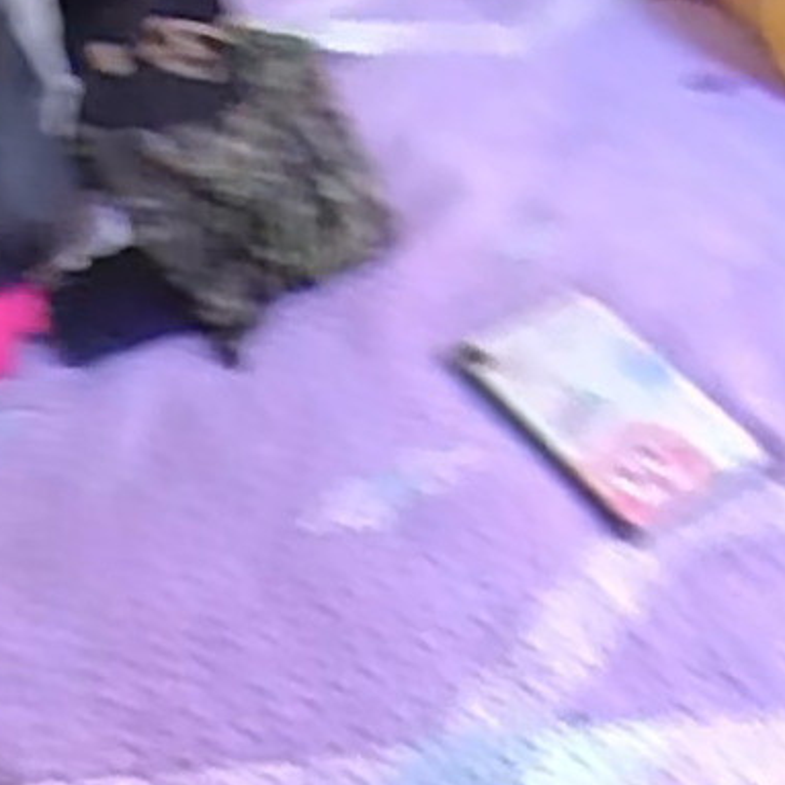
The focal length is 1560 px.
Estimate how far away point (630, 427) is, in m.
1.36
